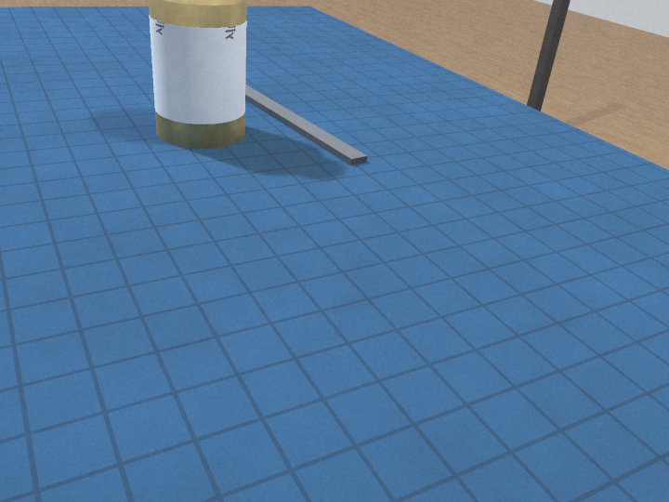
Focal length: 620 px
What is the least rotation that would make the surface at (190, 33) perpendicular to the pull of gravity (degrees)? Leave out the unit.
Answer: 90
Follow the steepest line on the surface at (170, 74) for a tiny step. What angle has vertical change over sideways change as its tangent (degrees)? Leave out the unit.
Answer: 90
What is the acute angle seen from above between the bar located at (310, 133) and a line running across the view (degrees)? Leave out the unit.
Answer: 54
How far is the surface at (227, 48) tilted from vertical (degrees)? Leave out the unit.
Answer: 0
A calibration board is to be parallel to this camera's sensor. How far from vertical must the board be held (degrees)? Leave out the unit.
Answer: 31
